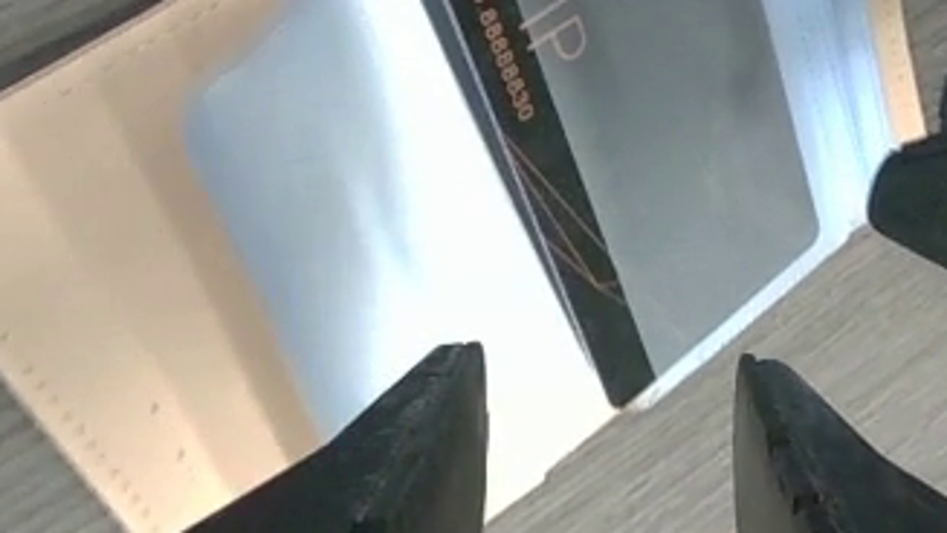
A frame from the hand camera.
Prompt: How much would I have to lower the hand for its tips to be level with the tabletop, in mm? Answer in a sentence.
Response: I'd estimate 57 mm.

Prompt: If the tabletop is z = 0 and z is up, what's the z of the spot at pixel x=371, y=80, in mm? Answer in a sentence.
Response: It's 0 mm up.

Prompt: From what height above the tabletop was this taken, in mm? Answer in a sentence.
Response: It's 168 mm up.

